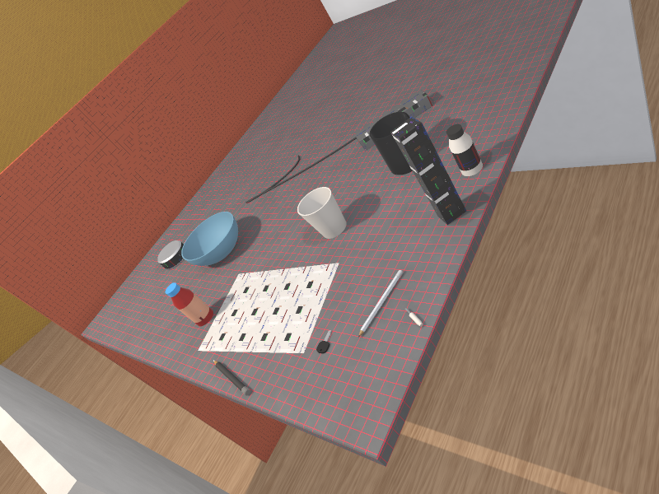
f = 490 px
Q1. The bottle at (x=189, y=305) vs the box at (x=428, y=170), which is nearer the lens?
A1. the box

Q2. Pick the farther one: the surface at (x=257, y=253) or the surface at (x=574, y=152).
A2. the surface at (x=574, y=152)

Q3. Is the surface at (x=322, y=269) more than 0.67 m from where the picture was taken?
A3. yes

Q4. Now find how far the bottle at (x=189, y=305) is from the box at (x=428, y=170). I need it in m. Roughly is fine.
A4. 0.59 m

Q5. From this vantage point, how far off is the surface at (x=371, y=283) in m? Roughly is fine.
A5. 0.91 m

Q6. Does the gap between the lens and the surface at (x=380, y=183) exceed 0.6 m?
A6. yes

